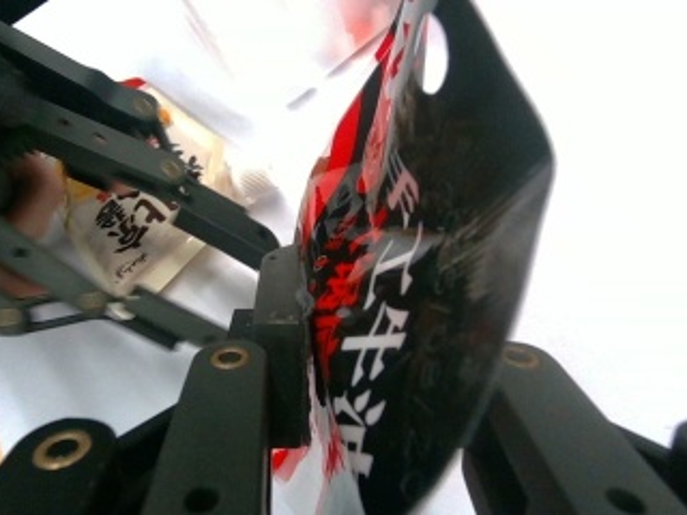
- Distance of the surface at <59, 271> from the lens?
Options: 0.17 meters | 0.34 meters | 0.12 meters | 0.24 meters
- 0.12 meters
- depth check: the surface at <361, 410> vs the surface at <37, 91>, which is farther
Options: the surface at <361, 410> | the surface at <37, 91>
- the surface at <37, 91>
- I'd like the distance from the camera to the surface at <589, 82>.
Options: 0.15 meters | 0.11 meters | 0.22 meters
- 0.22 meters
- What's the range from the camera to the surface at <374, 22>?
Options: 0.34 meters | 0.17 meters | 0.24 meters | 0.12 meters
- 0.24 meters
- Checking: how far is the surface at <681, 110> from my camera right now?
Options: 0.20 meters | 0.12 meters | 0.32 meters | 0.53 meters
- 0.20 meters
- Depth to the surface at <22, 363>, please.
Options: 0.20 meters | 0.36 meters
- 0.20 meters
